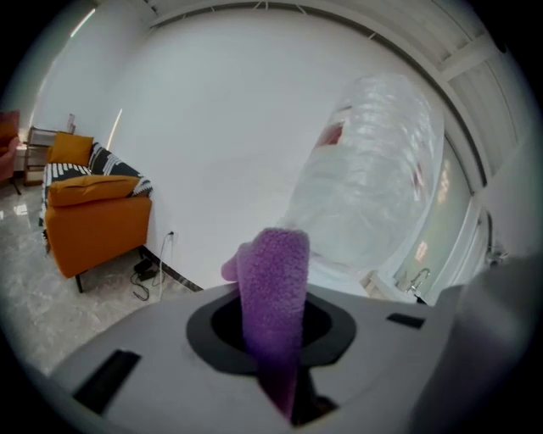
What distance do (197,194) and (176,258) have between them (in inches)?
20.40

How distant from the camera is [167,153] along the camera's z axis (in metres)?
0.658

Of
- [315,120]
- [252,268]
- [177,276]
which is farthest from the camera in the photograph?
[177,276]

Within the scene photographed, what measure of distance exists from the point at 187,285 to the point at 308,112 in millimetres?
1449

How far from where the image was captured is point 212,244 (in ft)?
2.411

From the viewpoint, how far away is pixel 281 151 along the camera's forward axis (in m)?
0.617

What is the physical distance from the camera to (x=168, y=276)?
2.679 feet

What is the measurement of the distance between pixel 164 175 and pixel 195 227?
0.426 meters

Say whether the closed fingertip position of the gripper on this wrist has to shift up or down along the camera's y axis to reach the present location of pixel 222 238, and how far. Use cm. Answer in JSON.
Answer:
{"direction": "down", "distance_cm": 7.5}

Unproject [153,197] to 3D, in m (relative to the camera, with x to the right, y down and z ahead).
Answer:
(-0.830, -0.135, 0.716)

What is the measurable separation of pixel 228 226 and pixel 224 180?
25.8cm

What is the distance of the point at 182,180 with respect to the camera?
680mm

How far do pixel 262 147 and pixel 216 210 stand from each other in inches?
16.78

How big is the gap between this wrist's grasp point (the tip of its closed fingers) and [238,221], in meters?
0.615

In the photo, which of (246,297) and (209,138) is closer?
(246,297)

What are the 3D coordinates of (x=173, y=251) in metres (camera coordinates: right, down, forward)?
(-0.699, 0.248, 0.772)

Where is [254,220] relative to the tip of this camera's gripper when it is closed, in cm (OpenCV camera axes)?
(-9.5, -3.2, 57.9)

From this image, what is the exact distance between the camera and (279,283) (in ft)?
0.203

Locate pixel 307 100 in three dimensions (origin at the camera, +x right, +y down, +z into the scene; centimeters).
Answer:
(20.5, -65.5, 55.5)

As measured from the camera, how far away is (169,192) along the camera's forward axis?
0.701m

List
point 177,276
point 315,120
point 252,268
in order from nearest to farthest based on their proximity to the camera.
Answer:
point 252,268, point 315,120, point 177,276

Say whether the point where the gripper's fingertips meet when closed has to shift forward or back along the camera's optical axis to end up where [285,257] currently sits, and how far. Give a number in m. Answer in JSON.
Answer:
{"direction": "back", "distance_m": 0.047}

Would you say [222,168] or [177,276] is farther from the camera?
[177,276]

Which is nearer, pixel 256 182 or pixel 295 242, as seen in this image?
pixel 295 242

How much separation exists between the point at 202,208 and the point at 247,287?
0.748 metres

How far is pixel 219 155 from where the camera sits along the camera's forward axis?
642 mm

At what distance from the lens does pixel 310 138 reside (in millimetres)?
595
